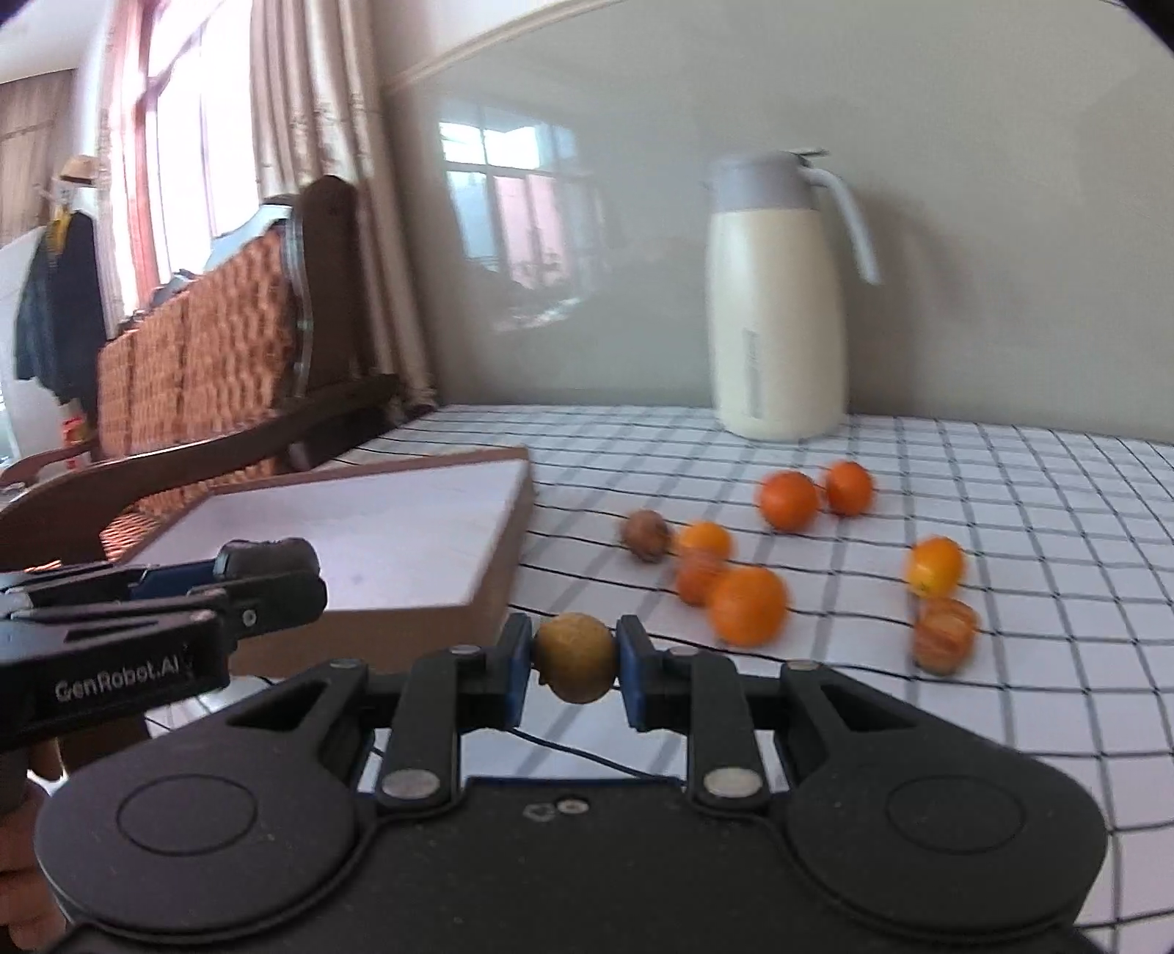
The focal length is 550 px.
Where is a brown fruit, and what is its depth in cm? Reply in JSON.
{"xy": [646, 536], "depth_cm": 31.9}
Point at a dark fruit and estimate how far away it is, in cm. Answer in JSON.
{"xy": [266, 552], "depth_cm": 17.3}
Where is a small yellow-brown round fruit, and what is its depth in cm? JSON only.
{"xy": [574, 657], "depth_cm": 11.7}
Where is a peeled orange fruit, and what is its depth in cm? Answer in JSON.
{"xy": [946, 636], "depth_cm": 19.1}
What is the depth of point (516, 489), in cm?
34.8
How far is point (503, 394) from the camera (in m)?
0.795
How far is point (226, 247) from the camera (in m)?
0.824
